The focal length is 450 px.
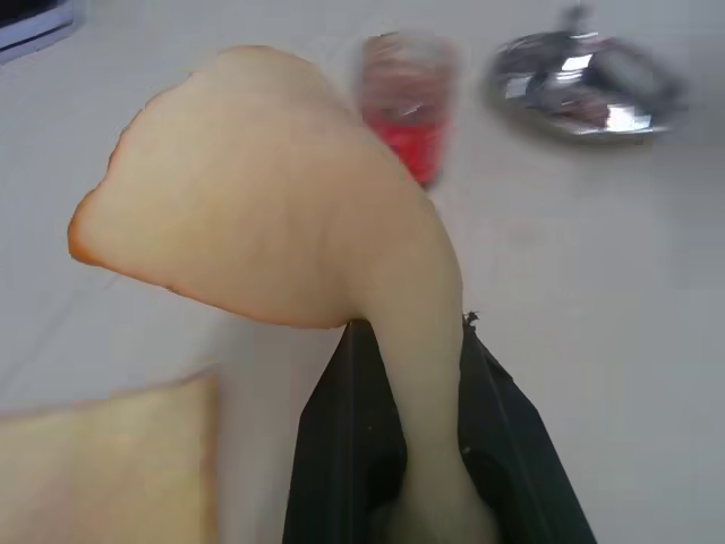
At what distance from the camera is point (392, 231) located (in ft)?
0.255

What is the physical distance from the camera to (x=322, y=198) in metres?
0.085

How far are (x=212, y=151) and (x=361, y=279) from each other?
4.5cm

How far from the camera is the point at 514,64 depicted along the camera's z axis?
0.337 m

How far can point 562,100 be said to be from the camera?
0.327 meters

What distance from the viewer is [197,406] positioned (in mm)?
185

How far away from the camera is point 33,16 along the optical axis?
0.385 m

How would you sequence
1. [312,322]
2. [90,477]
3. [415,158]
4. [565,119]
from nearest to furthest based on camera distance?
[312,322], [90,477], [415,158], [565,119]

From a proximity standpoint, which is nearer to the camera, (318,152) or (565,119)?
(318,152)

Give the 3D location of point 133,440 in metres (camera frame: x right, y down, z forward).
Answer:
(-0.092, 0.066, 0.178)

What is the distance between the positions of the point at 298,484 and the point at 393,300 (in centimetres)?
3.0

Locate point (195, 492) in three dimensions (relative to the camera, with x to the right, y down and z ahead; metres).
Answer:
(-0.063, 0.082, 0.167)

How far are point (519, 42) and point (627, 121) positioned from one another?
4.98 inches

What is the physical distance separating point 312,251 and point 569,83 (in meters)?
0.335

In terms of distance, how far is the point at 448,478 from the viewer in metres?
0.061

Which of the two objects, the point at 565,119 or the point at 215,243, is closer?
the point at 215,243

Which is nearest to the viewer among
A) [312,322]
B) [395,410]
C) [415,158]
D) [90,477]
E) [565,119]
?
[395,410]

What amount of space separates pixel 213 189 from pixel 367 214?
3.4 centimetres

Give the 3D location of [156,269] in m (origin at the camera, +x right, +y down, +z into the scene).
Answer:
(-0.042, -0.001, 0.091)

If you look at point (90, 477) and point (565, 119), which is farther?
point (565, 119)

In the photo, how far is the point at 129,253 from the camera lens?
9.2 centimetres

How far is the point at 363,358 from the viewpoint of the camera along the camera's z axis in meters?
0.068
